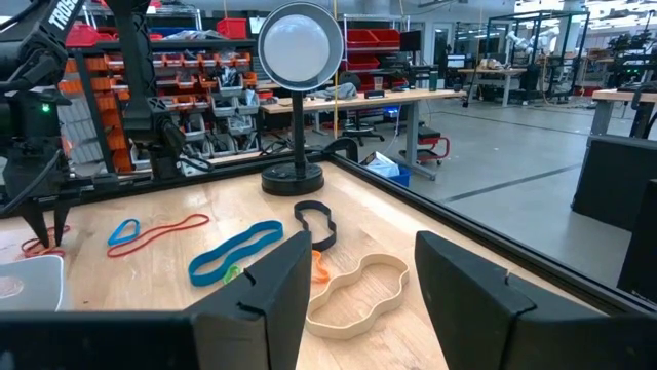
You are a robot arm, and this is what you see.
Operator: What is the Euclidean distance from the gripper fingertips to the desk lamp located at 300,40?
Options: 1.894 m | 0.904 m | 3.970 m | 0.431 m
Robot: 0.431 m
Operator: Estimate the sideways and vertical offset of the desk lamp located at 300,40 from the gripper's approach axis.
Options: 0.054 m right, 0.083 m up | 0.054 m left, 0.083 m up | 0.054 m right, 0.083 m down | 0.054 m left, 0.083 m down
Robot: 0.054 m left, 0.083 m up
